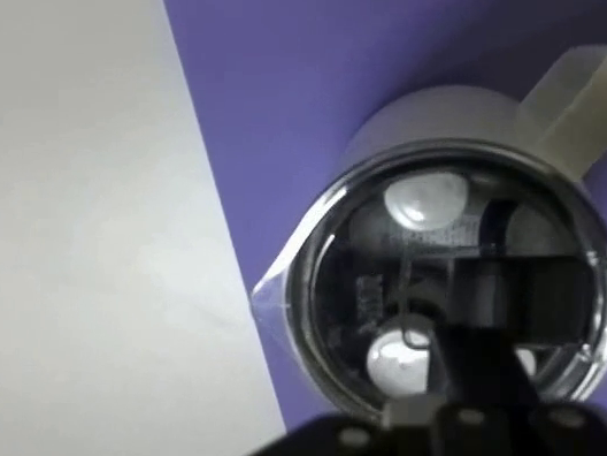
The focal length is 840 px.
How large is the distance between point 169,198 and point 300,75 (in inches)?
2.77

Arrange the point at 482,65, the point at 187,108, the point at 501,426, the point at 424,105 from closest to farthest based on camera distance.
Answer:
the point at 501,426 → the point at 424,105 → the point at 482,65 → the point at 187,108

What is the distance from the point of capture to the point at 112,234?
336mm

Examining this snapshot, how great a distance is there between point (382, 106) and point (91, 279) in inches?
5.40

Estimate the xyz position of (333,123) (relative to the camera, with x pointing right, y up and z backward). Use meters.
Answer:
(0.011, 0.037, -0.306)

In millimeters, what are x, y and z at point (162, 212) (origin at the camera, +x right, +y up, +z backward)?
(-55, 6, -329)

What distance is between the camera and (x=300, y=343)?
224 millimetres

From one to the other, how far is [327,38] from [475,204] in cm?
10.9

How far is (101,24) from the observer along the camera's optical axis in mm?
311

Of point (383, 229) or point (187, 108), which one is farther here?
point (187, 108)

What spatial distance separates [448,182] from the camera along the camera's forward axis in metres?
0.212

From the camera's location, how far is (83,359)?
1.168 ft

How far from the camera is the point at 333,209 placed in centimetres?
21.3

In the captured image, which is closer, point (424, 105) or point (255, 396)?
point (424, 105)

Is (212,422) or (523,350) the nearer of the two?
(523,350)

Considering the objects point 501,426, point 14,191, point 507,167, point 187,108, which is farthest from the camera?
point 14,191

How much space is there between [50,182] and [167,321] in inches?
2.81

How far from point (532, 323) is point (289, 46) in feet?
0.462

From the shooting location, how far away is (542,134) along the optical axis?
0.720 ft

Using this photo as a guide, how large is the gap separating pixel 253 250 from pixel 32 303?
0.325 ft

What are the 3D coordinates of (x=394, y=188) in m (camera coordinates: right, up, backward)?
(0.023, 0.010, -0.214)

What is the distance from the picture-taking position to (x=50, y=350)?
357mm

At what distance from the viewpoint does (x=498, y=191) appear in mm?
209
